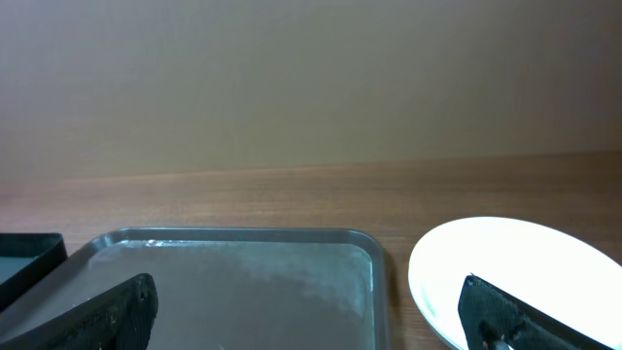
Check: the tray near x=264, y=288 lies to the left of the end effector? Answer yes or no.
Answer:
Yes
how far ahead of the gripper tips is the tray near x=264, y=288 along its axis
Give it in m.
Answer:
Along the tool axis, the tray near x=264, y=288 sits beyond the tool tip by 0.190m.
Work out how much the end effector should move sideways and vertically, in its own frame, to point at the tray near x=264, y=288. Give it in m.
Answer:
To center the tray near x=264, y=288 on the tool axis, the gripper moves 0.049m to the left and 0.187m down.
